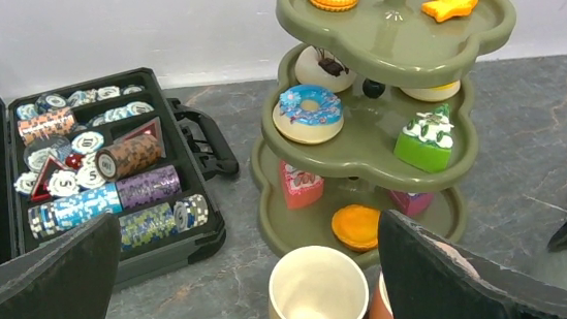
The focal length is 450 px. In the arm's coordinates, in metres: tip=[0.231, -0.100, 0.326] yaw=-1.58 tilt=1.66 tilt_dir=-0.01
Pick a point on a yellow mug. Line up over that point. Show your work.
Yellow mug: pixel (320, 296)
Going straight down, the gripper lands: below the image
Gap right in the image ≈ 0.062 m
Gap up in the image ≈ 0.115 m
Image right, in the arm's axes = (cos(yaw), sin(yaw)) = (cos(-1.58), sin(-1.58)) = (-0.009, -1.000)
Image up, in the arm's axes = (-sin(yaw), cos(yaw)) = (1.000, -0.009)
Move = gap right · image right + gap up · image up = 0.062 · (-0.009, -1.000) + 0.115 · (1.000, -0.009) = (0.114, -0.063) m
New position = tip + move = (0.231, -0.100) + (0.114, -0.063) = (0.345, -0.163) m
Length of the move = √(0.114² + (-0.063)²) = 0.130 m
Lined up already (within 0.02 m)? 0.130 ≥ 0.02, so no
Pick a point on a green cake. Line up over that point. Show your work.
Green cake: pixel (423, 145)
Going straight down, the gripper lands: below the image
Gap right in the image ≈ 0.155 m
Gap up in the image ≈ 0.205 m
Image right, in the arm's axes = (cos(yaw), sin(yaw)) = (cos(-1.58), sin(-1.58)) = (-0.009, -1.000)
Image up, in the arm's axes = (-sin(yaw), cos(yaw)) = (1.000, -0.009)
Move = gap right · image right + gap up · image up = 0.155 · (-0.009, -1.000) + 0.205 · (1.000, -0.009) = (0.204, -0.157) m
New position = tip + move = (0.231, -0.100) + (0.204, -0.157) = (0.435, -0.257) m
Length of the move = √(0.204² + (-0.157)²) = 0.257 m
Lined up already (within 0.02 m)? 0.257 ≥ 0.02, so no
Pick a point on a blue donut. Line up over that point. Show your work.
Blue donut: pixel (302, 93)
Going straight down, the gripper lands: below the image
Gap right in the image ≈ 0.049 m
Gap up in the image ≈ 0.275 m
Image right, in the arm's axes = (cos(yaw), sin(yaw)) = (cos(-1.58), sin(-1.58)) = (-0.009, -1.000)
Image up, in the arm's axes = (-sin(yaw), cos(yaw)) = (1.000, -0.009)
Move = gap right · image right + gap up · image up = 0.049 · (-0.009, -1.000) + 0.275 · (1.000, -0.009) = (0.275, -0.051) m
New position = tip + move = (0.231, -0.100) + (0.275, -0.051) = (0.506, -0.151) m
Length of the move = √(0.275² + (-0.051)²) = 0.280 m
Lined up already (within 0.02 m)? 0.280 ≥ 0.02, so no
